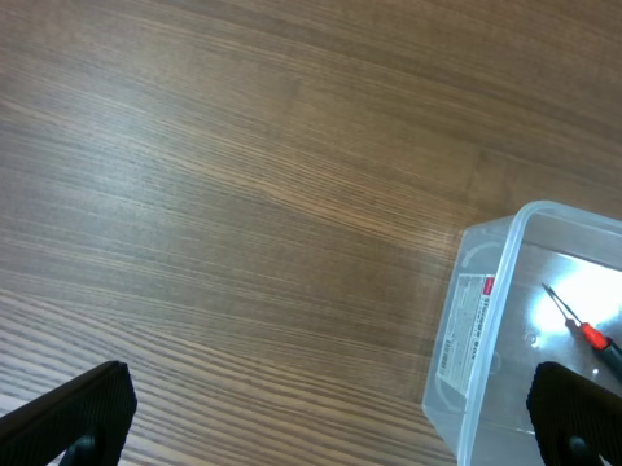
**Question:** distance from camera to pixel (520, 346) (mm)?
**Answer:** It's 348 mm away.

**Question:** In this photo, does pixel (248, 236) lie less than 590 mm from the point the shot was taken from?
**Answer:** yes

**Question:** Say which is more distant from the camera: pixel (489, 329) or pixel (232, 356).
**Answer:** It's pixel (232, 356).

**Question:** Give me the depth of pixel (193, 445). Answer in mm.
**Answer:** Looks like 320 mm.

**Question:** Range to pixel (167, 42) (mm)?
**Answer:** 331 mm or so.

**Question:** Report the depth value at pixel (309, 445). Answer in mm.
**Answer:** Its depth is about 328 mm.

